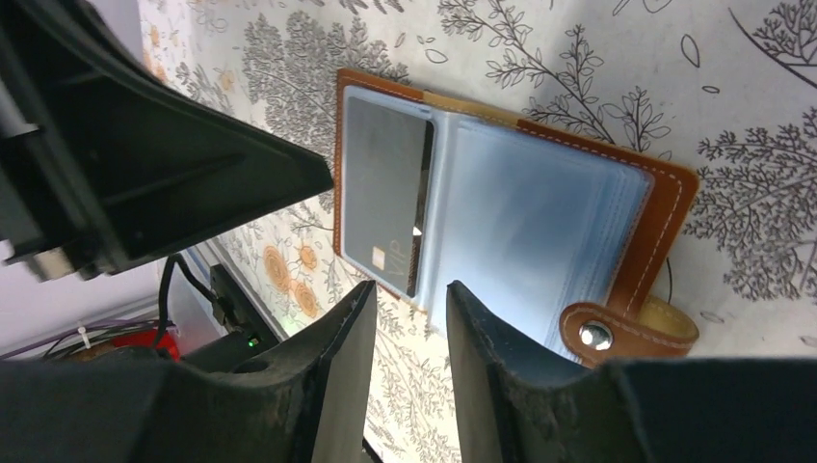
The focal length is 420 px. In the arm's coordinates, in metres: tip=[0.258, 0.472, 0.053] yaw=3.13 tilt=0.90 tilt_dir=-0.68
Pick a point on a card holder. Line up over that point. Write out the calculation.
Card holder: pixel (488, 202)
Where the gripper would land: (462, 262)
Gap right in the picture: about 0.011 m
Gap up in the picture: about 0.027 m
Picture right, in the arm's axes = (cos(yaw), sin(yaw)) = (cos(3.13), sin(3.13)) = (-1.000, 0.012)
Picture up, in the arm's axes = (-sin(yaw), cos(yaw)) = (-0.012, -1.000)
Move = gap right * picture right + gap up * picture up = 0.011 * (-1.000, 0.012) + 0.027 * (-0.012, -1.000) = (-0.011, -0.027) m
Target = tip + move = (0.258, 0.472) + (-0.011, -0.027) = (0.247, 0.445) m
Length of the move = sqrt((-0.011)^2 + (-0.027)^2) = 0.029 m
Already lined up (within 0.02 m)? 0.029 >= 0.02, so no
